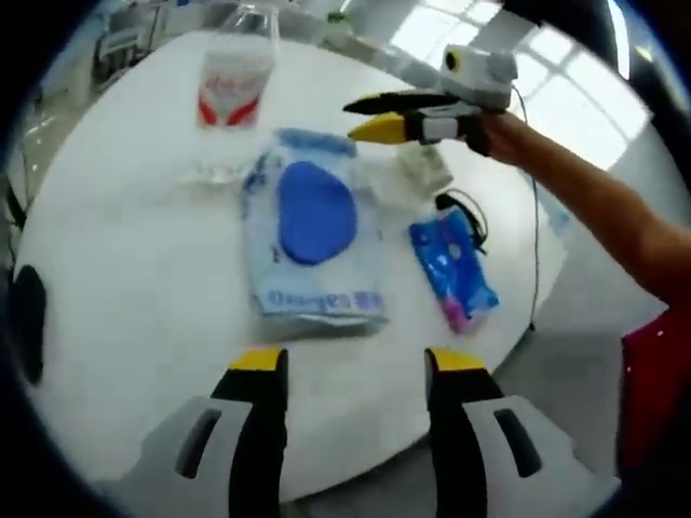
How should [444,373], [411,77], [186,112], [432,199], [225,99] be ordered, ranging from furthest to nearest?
[411,77] > [432,199] > [186,112] > [225,99] > [444,373]

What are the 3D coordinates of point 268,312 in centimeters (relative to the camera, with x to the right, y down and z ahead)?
(-5.2, 3.6, 12.9)

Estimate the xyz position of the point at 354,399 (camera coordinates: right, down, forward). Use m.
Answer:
(0.000, 0.106, 0.141)

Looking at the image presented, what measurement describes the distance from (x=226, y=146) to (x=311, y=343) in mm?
213

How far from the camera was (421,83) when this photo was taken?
2009 millimetres

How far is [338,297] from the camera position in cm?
16.4

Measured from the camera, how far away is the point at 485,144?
20.1 cm

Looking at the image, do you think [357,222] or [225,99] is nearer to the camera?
[225,99]

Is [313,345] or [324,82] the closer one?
[313,345]

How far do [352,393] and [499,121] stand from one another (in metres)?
0.28

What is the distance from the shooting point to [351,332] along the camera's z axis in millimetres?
168

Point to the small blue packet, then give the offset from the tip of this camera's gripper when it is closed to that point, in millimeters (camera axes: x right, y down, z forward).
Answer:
(454, 270), offset (113, -31, 114)

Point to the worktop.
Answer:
(119, 281)

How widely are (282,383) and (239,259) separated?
106mm

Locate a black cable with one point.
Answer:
(459,205)

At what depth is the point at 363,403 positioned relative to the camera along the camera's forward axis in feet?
0.47

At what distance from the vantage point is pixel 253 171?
19.0 cm

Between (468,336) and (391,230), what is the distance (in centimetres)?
15.1

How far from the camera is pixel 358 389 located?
0.15 m

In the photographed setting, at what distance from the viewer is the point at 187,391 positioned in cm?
9.3

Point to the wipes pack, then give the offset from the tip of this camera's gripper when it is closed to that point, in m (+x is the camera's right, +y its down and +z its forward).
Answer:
[308, 243], offset (-0.034, -0.058, 0.053)
